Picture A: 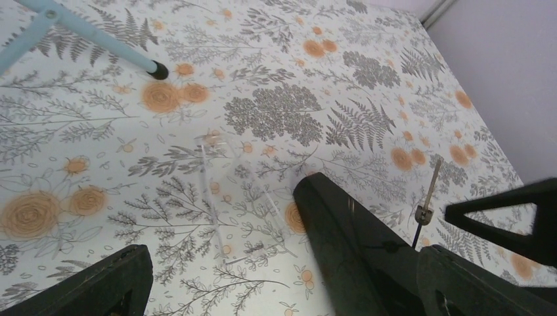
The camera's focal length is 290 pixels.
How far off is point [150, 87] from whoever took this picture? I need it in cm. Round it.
34
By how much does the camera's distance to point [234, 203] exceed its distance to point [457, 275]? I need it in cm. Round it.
24
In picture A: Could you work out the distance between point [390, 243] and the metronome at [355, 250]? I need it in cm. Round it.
3
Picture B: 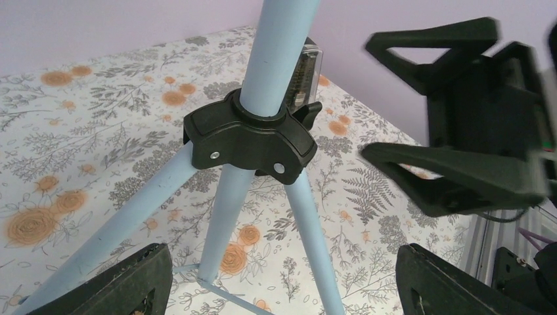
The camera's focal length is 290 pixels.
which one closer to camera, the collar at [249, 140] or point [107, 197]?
collar at [249, 140]
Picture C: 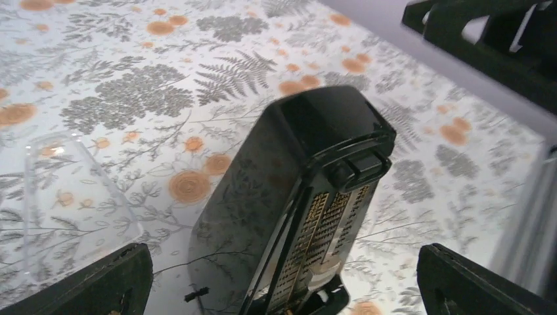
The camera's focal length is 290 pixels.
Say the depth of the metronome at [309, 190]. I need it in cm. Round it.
9
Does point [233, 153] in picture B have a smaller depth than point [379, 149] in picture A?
Yep.
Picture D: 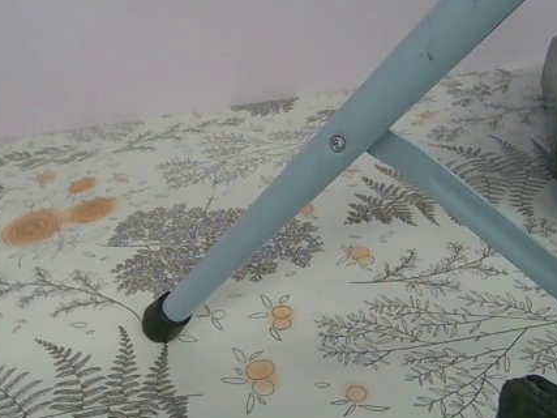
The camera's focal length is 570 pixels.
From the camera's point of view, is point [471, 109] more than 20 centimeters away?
Yep.
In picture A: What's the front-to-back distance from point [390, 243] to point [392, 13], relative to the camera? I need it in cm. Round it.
41
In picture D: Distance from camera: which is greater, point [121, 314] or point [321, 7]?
point [321, 7]
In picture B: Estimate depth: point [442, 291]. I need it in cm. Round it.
7
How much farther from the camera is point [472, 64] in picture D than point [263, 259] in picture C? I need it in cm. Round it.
40
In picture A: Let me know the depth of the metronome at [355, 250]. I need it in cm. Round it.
26
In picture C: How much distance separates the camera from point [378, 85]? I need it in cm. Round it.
47
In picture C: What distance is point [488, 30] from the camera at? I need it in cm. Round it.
20
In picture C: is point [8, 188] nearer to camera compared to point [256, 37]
Yep.
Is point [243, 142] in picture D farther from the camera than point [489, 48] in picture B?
Yep.
